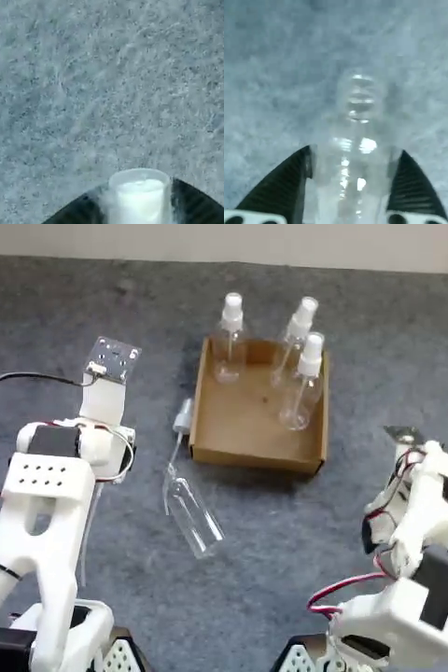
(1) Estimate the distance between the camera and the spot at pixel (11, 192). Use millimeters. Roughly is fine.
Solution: 204 mm
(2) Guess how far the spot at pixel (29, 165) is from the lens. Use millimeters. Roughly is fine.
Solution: 203 mm
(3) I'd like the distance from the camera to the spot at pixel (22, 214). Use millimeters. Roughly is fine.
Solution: 203 mm
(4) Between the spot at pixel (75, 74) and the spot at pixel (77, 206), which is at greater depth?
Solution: the spot at pixel (75, 74)
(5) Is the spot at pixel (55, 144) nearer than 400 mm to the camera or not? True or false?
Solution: true
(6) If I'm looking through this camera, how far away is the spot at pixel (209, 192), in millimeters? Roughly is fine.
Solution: 187 mm
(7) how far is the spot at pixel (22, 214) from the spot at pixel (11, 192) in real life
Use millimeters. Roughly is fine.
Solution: 13 mm
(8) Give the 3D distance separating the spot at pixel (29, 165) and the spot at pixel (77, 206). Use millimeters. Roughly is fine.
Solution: 88 mm
